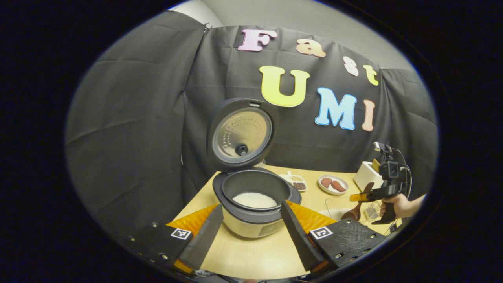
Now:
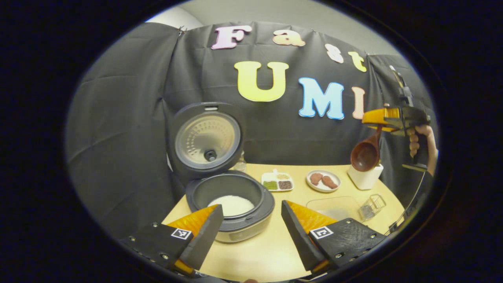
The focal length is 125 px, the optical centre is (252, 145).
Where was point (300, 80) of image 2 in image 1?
[318, 89]
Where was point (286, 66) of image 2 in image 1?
[307, 75]
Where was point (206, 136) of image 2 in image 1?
[242, 131]
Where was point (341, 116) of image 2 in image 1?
[352, 127]
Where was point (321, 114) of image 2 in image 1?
[334, 124]
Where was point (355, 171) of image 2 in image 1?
[360, 179]
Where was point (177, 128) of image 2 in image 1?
[219, 119]
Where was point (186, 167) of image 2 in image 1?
[216, 159]
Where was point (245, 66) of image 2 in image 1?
[269, 71]
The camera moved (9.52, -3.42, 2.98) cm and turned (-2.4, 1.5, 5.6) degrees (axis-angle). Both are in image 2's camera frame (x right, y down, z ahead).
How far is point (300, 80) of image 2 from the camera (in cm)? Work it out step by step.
Match in image 1: (318, 89)
Lens distortion: too large to triangulate
Depth ≈ 71.1 cm
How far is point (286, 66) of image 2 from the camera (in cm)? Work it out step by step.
Match in image 1: (307, 75)
Lens distortion: too large to triangulate
Depth ≈ 67.8 cm
